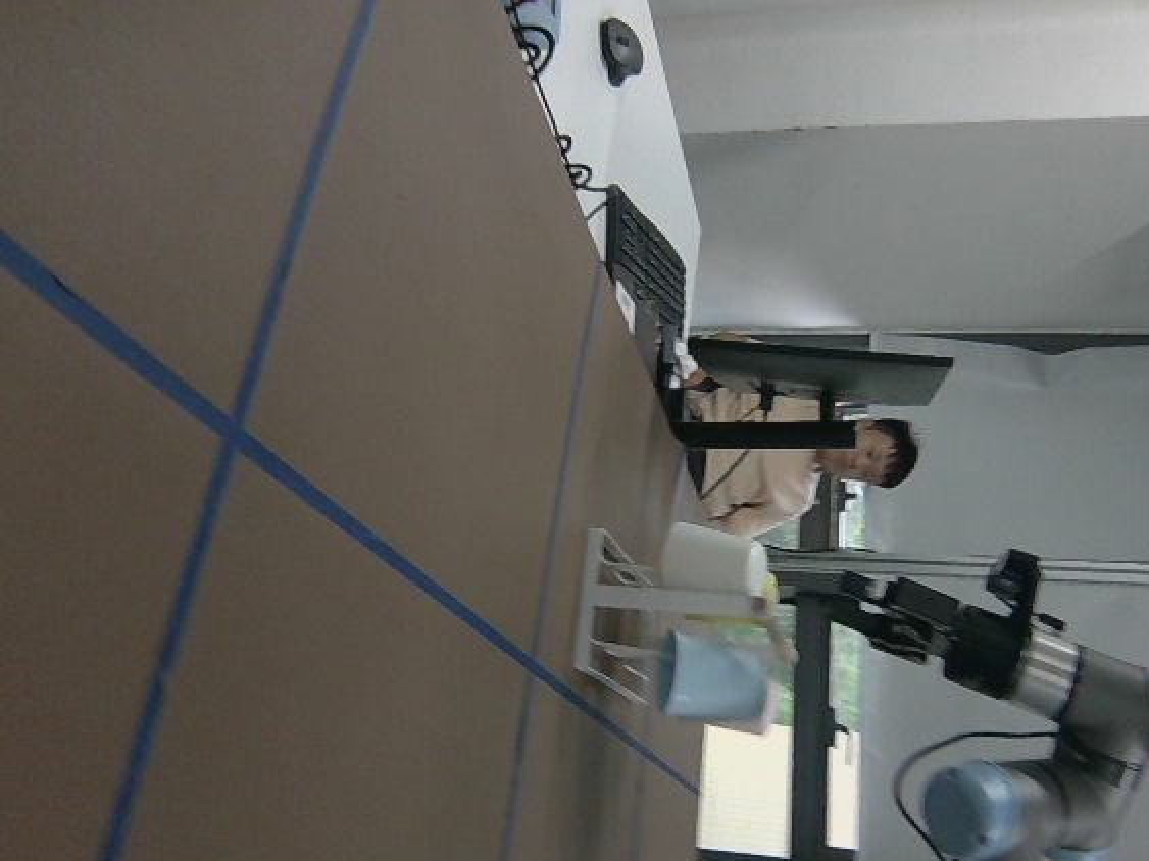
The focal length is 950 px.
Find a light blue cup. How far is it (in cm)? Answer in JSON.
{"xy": [709, 680], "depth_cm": 84.7}
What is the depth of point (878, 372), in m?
1.17
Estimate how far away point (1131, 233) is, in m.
2.57
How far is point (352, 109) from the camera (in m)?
0.49
